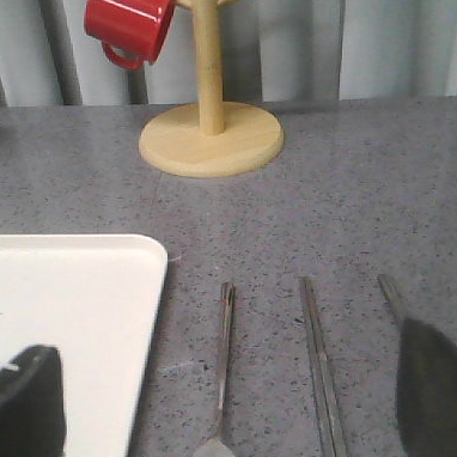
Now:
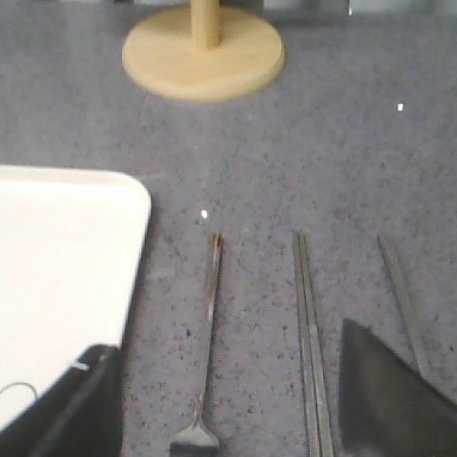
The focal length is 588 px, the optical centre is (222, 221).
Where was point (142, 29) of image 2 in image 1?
[156, 122]
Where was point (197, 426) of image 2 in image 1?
[216, 439]
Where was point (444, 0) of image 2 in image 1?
[423, 86]
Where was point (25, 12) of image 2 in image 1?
[53, 116]
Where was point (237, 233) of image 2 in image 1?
[247, 282]
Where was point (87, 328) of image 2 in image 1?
[112, 367]
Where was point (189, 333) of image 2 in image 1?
[207, 367]
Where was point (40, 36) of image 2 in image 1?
[66, 134]
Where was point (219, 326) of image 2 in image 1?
[234, 359]
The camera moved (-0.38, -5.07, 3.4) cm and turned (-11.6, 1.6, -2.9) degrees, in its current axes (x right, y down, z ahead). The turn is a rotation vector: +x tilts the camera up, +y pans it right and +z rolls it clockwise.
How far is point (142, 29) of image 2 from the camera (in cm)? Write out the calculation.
Match in image 1: (156, 122)
Lens distortion: small
With the camera's turn undone = (156, 122) rotated by (11.6, -1.6, 2.9) degrees = (143, -11)
Parallax in y = -11 - 29 = -40 px
Pixels from centre = -11 - 221 = -232 px
Depth = (focal length * move down - pixels from centre * move ahead) / parallax = (588 * (-5.07) - (-232) * 3.4) / (-40) = (-2981.16 - (-788.8)) / (-40) = -2192.36 / (-40) = 54.8 cm
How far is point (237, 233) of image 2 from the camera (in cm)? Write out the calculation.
Match in image 1: (247, 282)
Lens distortion: small
With the camera's turn undone = (247, 282) rotated by (11.6, -1.6, 2.9) degrees = (230, 163)
Parallax in y = 163 - 233 = -70 px
Pixels from centre = 163 - 221 = -58 px
Depth = (focal length * move down - pixels from centre * move ahead) / parallax = (588 * (-5.07) - (-58) * 3.4) / (-70) = (-2981.16 - (-197.2)) / (-70) = -2783.96 / (-70) = 39.8 cm
